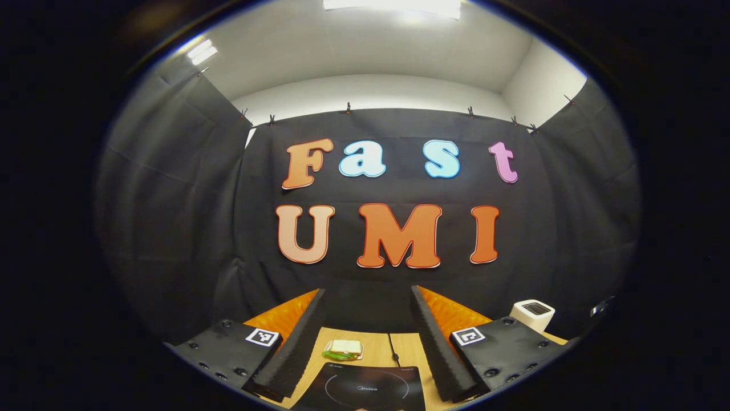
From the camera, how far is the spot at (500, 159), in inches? It's about 29.2 inches away.
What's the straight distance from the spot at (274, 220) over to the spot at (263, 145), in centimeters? Roughly 53.6 centimeters.
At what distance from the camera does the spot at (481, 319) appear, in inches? Roughly 2.6 inches from the viewpoint.
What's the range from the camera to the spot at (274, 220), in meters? It's roughly 0.832 meters from the lens.
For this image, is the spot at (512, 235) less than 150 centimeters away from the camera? yes
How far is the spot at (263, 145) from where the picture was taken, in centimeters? The camera is 92.0 centimeters from the spot at (263, 145).
